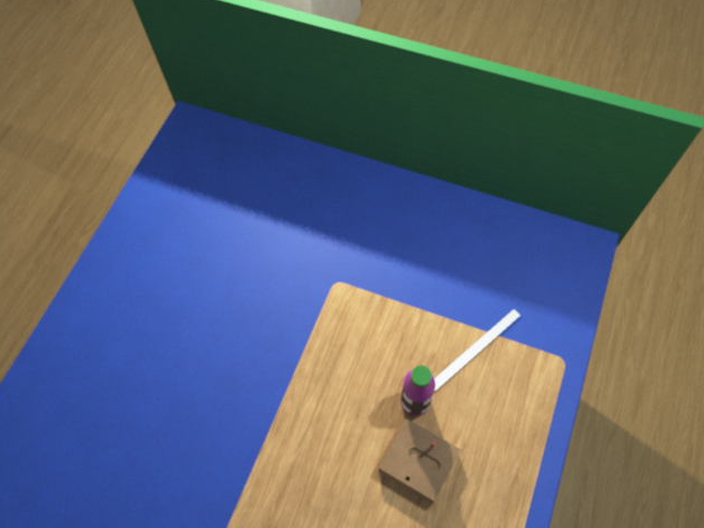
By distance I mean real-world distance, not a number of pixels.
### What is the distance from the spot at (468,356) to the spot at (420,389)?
Approx. 7 in.

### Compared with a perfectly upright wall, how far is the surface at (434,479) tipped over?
Approx. 90°.

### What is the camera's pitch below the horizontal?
Approx. 64°.

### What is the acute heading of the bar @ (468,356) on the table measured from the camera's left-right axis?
Approx. 40°.

